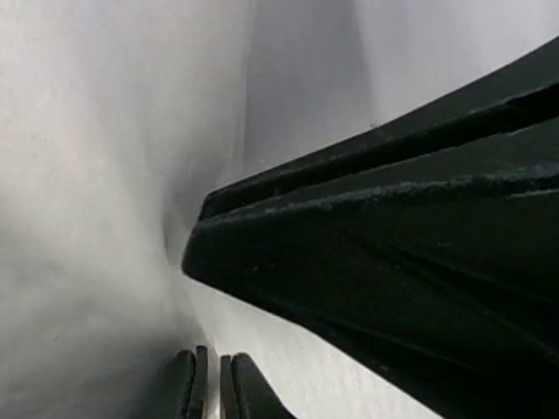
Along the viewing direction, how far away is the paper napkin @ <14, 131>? 11.6cm.
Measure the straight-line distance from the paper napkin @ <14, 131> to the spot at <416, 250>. 7.1cm.
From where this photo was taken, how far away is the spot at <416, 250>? 11.9cm.
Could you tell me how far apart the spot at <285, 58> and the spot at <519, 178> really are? 7.0cm.
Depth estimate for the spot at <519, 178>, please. 10.4cm.
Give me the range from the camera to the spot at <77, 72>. 12.3cm.
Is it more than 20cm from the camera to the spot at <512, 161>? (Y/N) N.
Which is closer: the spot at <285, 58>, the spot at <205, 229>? The spot at <205, 229>.
